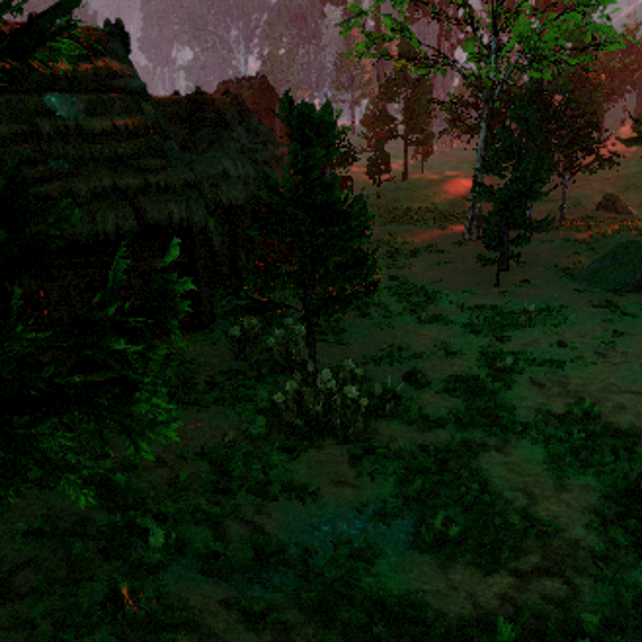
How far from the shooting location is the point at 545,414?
1319 cm

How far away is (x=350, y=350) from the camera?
17.5 m

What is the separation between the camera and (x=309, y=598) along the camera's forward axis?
7684 millimetres

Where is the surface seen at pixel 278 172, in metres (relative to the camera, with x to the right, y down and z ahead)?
(-1.71, -5.51, 25.19)

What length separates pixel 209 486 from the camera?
10424mm

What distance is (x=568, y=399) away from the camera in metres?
14.0

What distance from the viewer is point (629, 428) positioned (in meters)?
12.3

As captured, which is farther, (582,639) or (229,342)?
(229,342)

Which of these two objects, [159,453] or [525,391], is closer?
[159,453]

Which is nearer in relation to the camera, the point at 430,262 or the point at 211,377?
the point at 211,377

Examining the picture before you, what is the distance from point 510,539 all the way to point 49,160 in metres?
13.4

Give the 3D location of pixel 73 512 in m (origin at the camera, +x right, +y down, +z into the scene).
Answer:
(-3.62, 2.80, 8.66)

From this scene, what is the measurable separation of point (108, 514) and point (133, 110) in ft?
41.2

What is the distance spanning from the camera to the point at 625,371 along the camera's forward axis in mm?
15521

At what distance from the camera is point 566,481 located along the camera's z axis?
10.5 meters

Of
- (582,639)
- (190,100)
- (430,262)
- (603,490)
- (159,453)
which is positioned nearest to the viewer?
(582,639)

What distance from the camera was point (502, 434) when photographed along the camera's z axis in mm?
12273

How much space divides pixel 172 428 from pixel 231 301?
1755cm

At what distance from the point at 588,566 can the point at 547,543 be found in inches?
24.2

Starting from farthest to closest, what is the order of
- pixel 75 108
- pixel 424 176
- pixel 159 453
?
pixel 424 176, pixel 75 108, pixel 159 453

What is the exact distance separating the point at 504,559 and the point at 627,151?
4750 centimetres

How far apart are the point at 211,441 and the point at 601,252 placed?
21.3 m

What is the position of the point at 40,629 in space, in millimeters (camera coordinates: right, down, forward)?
(-3062, 3353, 6261)
